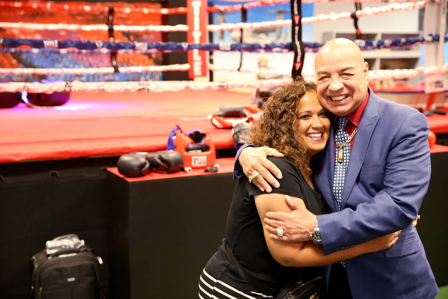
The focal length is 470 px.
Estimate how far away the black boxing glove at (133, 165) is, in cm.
226.2
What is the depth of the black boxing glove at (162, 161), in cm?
234.6
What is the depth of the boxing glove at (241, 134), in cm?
273.2
